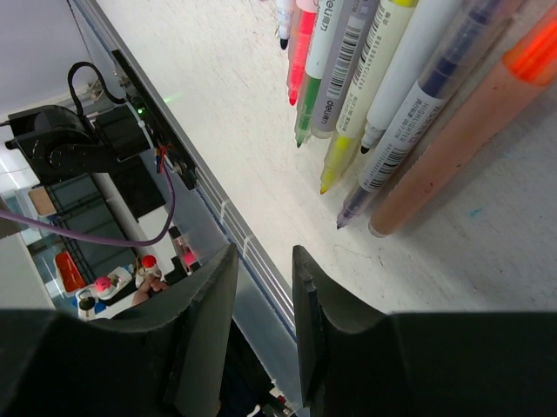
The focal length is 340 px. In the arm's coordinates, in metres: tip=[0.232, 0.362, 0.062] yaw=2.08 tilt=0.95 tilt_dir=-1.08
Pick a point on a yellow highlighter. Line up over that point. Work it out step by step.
Yellow highlighter: at (343, 147)
Going straight down, the gripper lands at: (342, 206)
Offset right in the image ≈ 0.001 m
Offset up in the image ≈ 0.042 m
Image right, in the arm's axes = (cos(yaw), sin(yaw)) = (cos(2.08), sin(2.08)) = (-0.487, 0.873)
Image up, in the arm's axes = (-sin(yaw), cos(yaw)) = (-0.873, -0.487)
Move = offset right · image right + offset up · image up = 0.001 · (-0.487, 0.873) + 0.042 · (-0.873, -0.487) = (-0.037, -0.020) m
Goal = tip + move = (0.232, 0.362) + (-0.037, -0.020) = (0.195, 0.342) m
Distance to move = √((-0.037)² + (-0.020)²) = 0.042 m
Lined up before moving (within 0.02 m)? 0.042 ≥ 0.02, so no
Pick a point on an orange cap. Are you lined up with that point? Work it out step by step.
Orange cap: at (533, 58)
Going straight down, the gripper lands at: (342, 206)
Offset right in the image ≈ 0.047 m
Offset up in the image ≈ 0.094 m
Image right, in the arm's axes = (cos(yaw), sin(yaw)) = (cos(2.08), sin(2.08)) = (-0.487, 0.873)
Image up, in the arm's axes = (-sin(yaw), cos(yaw)) = (-0.873, -0.487)
Move = offset right · image right + offset up · image up = 0.047 · (-0.487, 0.873) + 0.094 · (-0.873, -0.487) = (-0.105, -0.005) m
Goal = tip + move = (0.232, 0.362) + (-0.105, -0.005) = (0.127, 0.357) m
Distance to move = √((-0.105)² + (-0.005)²) = 0.105 m
Lined up (within 0.02 m)? 0.105 ≥ 0.02, so no
